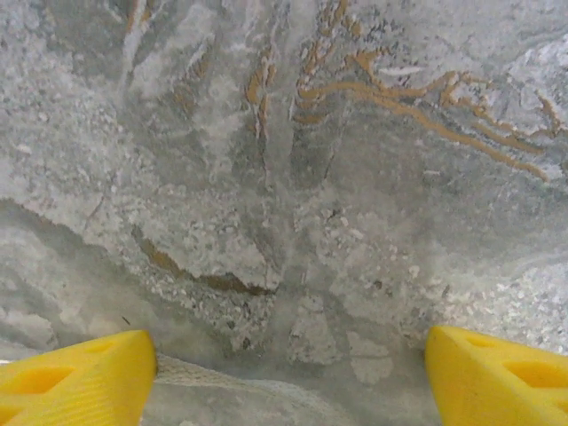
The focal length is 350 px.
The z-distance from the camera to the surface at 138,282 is 9.1 centimetres.
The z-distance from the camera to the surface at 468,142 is 8.7 centimetres.
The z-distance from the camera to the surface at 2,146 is 8.5 centimetres.
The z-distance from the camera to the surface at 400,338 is 9.5 centimetres.
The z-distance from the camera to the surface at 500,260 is 9.2 centimetres.
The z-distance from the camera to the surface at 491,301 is 9.4 centimetres.
